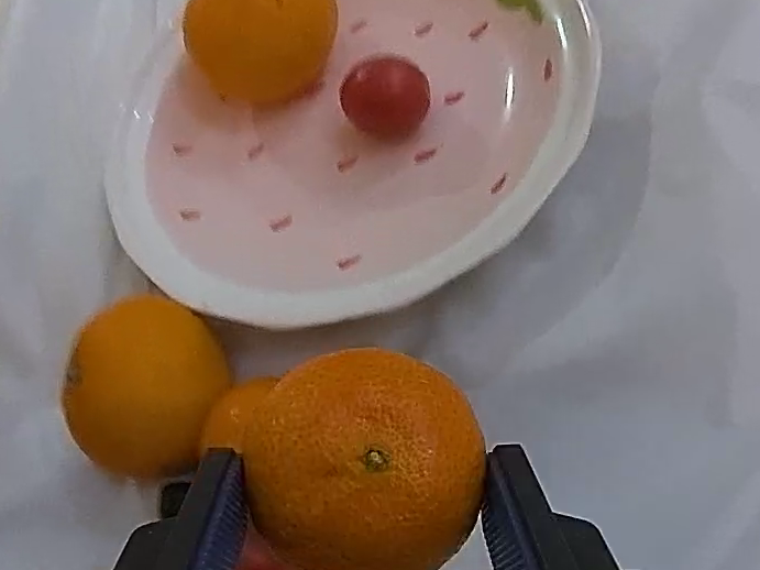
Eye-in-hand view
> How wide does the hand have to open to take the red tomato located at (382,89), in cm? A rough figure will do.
3cm
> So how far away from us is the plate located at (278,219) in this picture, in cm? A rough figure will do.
26cm
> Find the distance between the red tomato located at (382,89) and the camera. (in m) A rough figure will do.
0.23m
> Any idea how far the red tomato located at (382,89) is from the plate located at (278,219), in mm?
64mm
